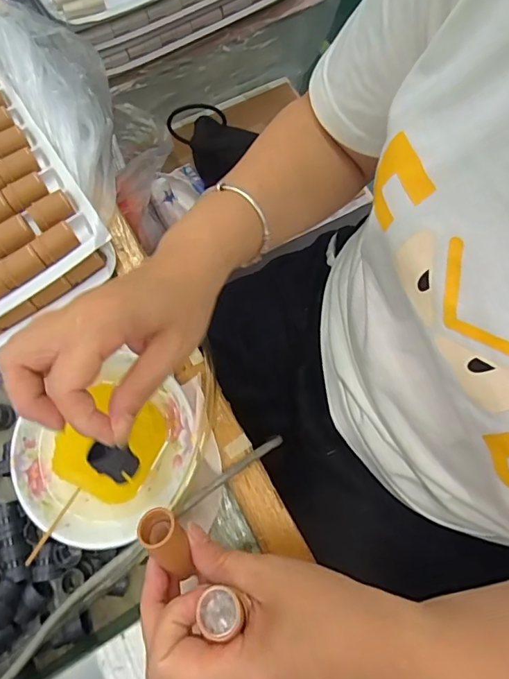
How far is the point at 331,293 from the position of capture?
42.1 cm

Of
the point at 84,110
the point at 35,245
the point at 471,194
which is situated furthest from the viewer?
the point at 84,110

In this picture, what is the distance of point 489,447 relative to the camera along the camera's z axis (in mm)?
254

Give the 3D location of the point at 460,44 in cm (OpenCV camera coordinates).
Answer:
(9.1, -13.1, 19.8)

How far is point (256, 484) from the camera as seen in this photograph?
1.199ft

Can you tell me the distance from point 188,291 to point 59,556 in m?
0.22

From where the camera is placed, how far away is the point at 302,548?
357 millimetres

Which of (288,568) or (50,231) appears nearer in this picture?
(288,568)

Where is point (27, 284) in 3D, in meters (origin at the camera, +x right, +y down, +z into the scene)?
(-0.187, -0.046, 0.371)

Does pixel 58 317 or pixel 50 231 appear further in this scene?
pixel 50 231

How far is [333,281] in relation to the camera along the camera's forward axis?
424 mm

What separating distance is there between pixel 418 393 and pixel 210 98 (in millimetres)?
764

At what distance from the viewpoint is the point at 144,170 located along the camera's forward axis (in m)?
0.63

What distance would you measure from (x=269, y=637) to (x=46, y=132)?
16.22 inches

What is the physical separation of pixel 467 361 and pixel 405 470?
0.16m

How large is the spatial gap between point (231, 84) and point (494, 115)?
0.81 m

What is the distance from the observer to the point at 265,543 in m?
0.36

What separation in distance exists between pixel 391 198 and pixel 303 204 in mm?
113

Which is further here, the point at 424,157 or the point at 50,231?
the point at 50,231

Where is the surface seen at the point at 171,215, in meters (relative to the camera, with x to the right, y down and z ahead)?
(-0.137, -0.205, 0.739)

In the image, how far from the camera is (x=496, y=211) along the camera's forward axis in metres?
0.21

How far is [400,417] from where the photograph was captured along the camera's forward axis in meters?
0.35

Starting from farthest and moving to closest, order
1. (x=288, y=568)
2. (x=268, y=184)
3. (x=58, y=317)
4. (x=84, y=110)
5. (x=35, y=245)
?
(x=84, y=110) → (x=35, y=245) → (x=268, y=184) → (x=288, y=568) → (x=58, y=317)
